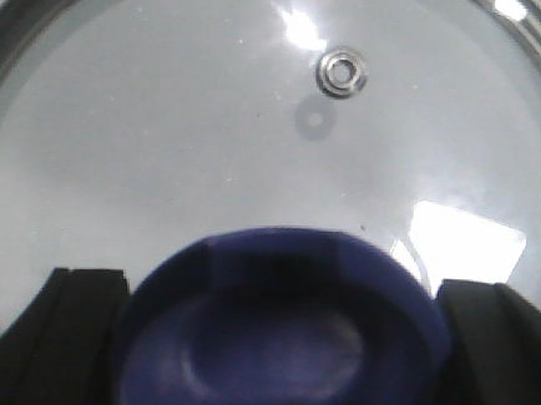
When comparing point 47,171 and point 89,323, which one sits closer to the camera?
point 89,323

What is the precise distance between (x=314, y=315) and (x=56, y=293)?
0.043m

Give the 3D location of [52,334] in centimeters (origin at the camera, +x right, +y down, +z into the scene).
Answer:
(-3.3, 2.0, 9.4)

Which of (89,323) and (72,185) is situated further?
(72,185)

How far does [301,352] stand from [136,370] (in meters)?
0.028

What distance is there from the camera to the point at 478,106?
14.7cm

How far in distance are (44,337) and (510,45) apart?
0.116 m

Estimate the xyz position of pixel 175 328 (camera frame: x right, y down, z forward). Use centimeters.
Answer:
(-1.6, 2.1, 10.4)

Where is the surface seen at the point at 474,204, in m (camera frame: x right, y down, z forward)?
(0.052, 0.001, 0.155)

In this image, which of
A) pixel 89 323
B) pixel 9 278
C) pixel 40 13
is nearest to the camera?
pixel 89 323

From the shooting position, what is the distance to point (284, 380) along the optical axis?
107mm

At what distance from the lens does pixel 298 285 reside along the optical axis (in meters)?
0.102

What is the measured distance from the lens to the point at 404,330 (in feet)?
0.334

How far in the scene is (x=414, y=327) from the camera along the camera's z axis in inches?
3.96

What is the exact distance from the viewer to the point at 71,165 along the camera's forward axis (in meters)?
0.155

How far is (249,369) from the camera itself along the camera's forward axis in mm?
106

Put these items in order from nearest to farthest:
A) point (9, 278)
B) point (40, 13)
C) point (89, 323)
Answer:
point (89, 323) < point (40, 13) < point (9, 278)

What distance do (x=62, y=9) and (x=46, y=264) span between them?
6.6 cm

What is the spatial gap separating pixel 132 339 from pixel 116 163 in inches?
2.52

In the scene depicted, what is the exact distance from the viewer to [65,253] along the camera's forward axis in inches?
6.39

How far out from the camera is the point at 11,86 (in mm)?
148

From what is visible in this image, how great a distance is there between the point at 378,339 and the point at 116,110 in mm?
85

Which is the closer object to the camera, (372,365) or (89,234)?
(372,365)
